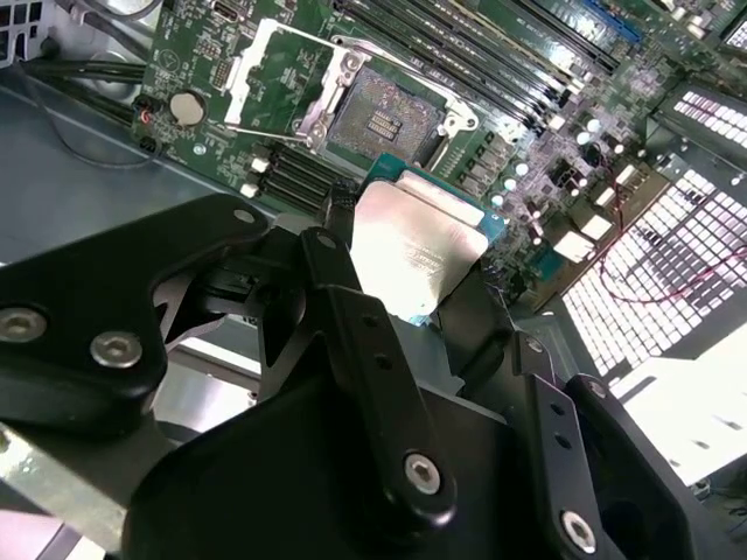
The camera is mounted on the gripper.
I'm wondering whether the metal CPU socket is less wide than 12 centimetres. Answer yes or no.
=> Yes
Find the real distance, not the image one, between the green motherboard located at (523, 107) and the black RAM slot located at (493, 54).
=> ~3.8 centimetres
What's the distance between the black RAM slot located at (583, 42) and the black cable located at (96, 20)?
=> ~28.8 centimetres
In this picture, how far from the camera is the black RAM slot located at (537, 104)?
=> ~28.2 centimetres
